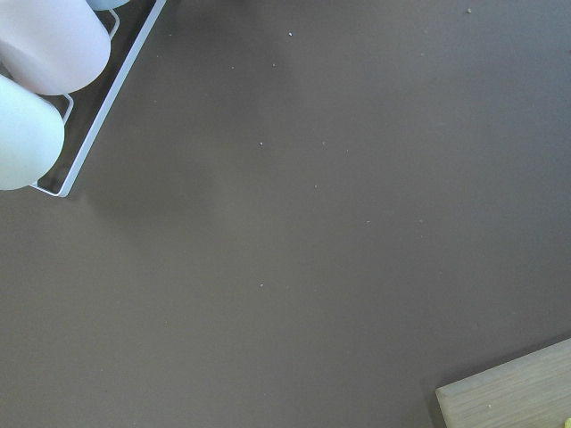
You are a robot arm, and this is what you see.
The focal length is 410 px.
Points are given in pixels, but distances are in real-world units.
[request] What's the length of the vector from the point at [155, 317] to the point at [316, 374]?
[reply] 15.5 cm
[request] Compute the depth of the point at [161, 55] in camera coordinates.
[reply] 38.7 cm
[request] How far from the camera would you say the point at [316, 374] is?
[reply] 37.9 cm
